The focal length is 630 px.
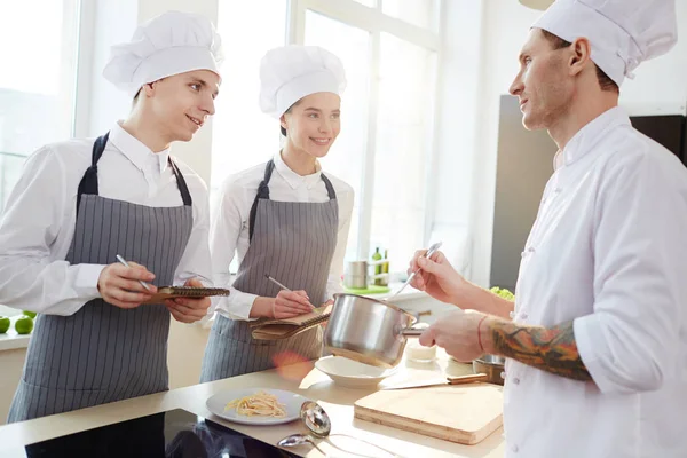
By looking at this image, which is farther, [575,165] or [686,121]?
[686,121]

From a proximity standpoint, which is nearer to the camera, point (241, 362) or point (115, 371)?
point (115, 371)

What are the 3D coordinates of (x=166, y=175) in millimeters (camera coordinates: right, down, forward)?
(-569, -171, 2025)

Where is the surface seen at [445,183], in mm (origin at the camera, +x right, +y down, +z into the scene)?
(886, -391, 5445)

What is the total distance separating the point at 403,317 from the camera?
4.79 feet

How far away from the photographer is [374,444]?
4.76 feet

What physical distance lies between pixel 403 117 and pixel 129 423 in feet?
13.5

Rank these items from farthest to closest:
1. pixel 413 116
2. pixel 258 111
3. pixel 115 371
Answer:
pixel 413 116 → pixel 258 111 → pixel 115 371

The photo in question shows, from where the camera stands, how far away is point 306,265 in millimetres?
2480

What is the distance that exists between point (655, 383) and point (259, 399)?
94cm

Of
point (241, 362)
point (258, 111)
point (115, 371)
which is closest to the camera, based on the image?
point (115, 371)

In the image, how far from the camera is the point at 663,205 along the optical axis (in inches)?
42.3

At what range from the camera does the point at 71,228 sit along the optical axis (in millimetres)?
1796

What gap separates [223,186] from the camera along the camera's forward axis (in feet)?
8.02

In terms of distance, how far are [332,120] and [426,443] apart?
1.43 metres

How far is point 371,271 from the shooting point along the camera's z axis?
473 cm

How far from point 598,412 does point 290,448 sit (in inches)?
25.7

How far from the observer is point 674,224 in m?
1.08

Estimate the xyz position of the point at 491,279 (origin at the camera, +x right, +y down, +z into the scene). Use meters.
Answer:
(1.09, 0.37, 4.62)

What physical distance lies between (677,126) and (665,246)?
3343 mm

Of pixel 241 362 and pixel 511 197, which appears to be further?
pixel 511 197

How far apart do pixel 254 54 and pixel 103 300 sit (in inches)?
90.1

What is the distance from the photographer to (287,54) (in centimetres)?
257
